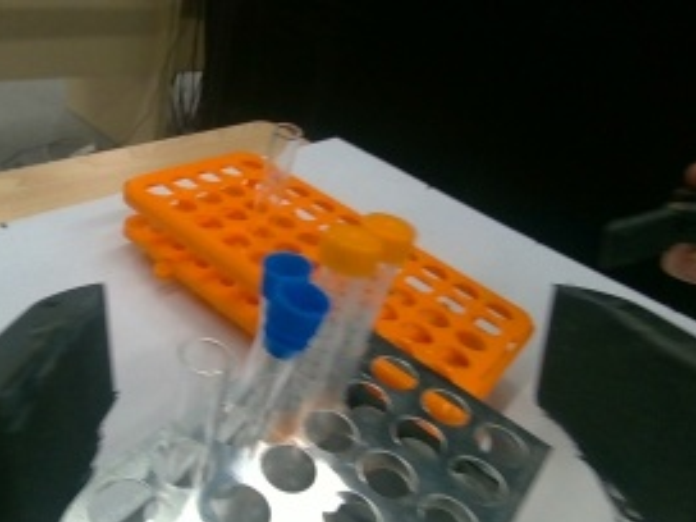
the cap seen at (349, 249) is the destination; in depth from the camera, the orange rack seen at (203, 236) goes closer
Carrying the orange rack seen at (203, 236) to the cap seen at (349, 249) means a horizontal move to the right in the frame.
